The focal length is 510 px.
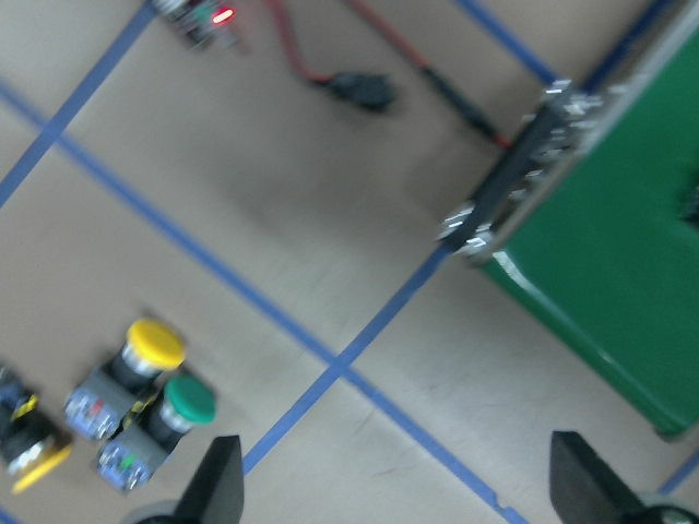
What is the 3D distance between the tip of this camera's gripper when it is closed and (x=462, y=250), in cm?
13.8

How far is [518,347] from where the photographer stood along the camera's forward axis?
350mm

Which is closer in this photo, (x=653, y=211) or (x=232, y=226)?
(x=653, y=211)

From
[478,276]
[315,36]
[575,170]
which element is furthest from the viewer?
[478,276]

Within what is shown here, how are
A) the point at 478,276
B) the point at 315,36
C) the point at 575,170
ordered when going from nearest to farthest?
the point at 575,170
the point at 315,36
the point at 478,276

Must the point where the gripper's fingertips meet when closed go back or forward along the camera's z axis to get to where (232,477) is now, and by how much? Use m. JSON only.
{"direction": "back", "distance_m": 0.026}

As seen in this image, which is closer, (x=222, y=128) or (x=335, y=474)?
(x=222, y=128)

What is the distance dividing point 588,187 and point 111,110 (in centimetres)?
29.0

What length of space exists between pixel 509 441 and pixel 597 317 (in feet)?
0.427

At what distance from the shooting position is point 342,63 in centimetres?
32.4

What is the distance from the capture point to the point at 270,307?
1.122 ft

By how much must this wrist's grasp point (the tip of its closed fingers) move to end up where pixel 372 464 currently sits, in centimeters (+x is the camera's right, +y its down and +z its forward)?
(0.2, 8.4, 19.7)

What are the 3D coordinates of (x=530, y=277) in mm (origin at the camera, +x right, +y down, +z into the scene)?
(95, 7, 271)

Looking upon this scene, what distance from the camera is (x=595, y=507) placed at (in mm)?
117

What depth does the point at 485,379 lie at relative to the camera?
0.352m

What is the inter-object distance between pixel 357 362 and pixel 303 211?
11.0 centimetres

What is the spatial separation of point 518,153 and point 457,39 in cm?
9.8

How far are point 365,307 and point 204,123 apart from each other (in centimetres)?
15.9

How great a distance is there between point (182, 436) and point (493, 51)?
1.047 feet

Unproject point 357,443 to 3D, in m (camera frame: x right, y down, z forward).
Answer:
(0.004, 0.126, 0.355)

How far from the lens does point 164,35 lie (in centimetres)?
31.9

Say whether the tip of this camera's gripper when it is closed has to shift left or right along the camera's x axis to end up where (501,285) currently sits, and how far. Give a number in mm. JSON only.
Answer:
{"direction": "right", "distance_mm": 69}

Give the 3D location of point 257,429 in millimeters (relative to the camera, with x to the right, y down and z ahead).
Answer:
(-66, 115, 353)

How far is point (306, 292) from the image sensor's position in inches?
13.43

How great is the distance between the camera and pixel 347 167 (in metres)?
0.332

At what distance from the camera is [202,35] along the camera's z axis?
0.314 metres
